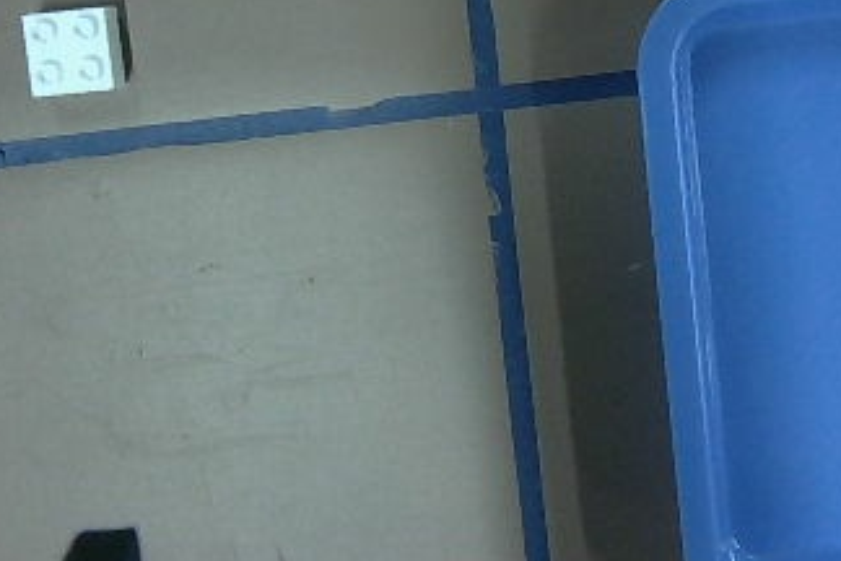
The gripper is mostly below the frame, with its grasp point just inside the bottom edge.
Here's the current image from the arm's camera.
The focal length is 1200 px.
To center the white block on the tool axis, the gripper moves 14.2 cm left and 4.9 cm up.
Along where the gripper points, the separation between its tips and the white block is 30.6 cm.
